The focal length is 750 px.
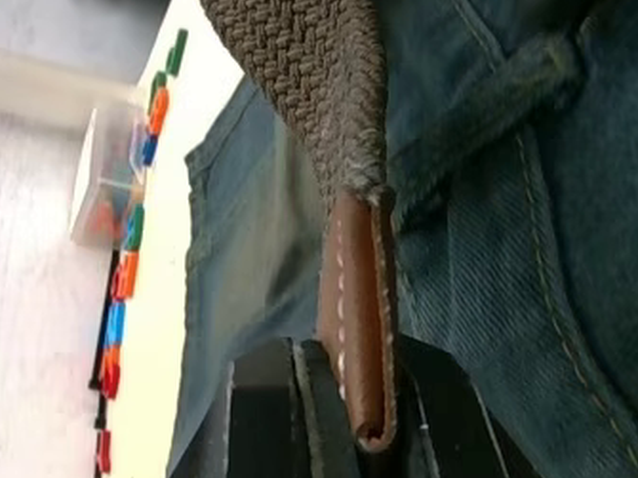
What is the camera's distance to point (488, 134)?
0.535ft

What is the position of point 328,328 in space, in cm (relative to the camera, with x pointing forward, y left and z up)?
(8.2, -0.1, -1.0)

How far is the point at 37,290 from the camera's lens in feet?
2.363

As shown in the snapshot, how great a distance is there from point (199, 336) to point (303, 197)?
147 mm

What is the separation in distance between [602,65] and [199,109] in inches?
17.79

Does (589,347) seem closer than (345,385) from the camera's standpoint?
No

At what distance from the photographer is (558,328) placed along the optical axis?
134mm

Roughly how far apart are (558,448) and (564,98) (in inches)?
2.61

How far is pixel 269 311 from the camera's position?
1.079ft

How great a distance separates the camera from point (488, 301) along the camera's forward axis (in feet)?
0.500

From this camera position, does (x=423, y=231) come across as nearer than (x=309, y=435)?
No

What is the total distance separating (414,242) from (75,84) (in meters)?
0.679

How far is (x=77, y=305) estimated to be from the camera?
72.5cm

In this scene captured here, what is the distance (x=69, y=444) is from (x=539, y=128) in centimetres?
60.2

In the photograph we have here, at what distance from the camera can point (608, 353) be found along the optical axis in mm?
124

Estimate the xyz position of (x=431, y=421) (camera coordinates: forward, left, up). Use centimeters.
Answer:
(6.9, -1.1, -1.7)

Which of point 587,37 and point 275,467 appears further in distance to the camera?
point 587,37

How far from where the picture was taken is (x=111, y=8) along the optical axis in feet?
3.052

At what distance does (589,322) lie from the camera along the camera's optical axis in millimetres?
129

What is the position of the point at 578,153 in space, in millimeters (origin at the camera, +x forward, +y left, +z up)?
(141, -48, 16)

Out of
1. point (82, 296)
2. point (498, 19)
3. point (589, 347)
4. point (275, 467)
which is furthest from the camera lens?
point (82, 296)

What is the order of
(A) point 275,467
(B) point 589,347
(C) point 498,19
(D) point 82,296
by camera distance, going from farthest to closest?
1. (D) point 82,296
2. (C) point 498,19
3. (B) point 589,347
4. (A) point 275,467

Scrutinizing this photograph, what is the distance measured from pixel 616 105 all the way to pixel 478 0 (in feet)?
0.215
